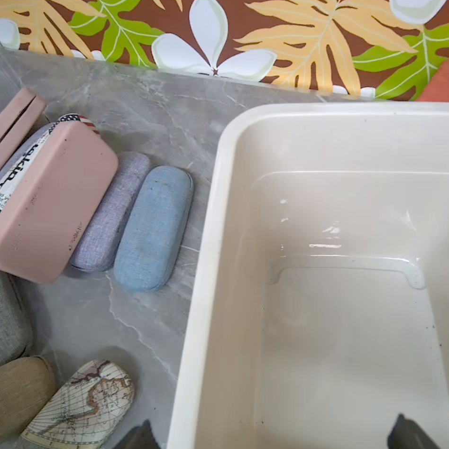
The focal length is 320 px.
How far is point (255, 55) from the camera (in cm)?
52.6
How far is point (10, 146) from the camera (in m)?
0.389
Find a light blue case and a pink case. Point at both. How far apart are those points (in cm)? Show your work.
Light blue case: at (152, 233), depth: about 37.0 cm
Pink case: at (29, 243), depth: about 31.9 cm
Difference across the image: about 10.7 cm
Depth difference = 37.0 - 31.9 = 5.1 cm
Total distance = sqrt(difference across the image^2 + depth difference^2) = sqrt(10.7^2 + 5.1^2) = 11.9 cm
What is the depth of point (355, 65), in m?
0.495
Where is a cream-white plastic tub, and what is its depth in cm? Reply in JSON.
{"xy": [408, 277], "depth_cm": 35.6}
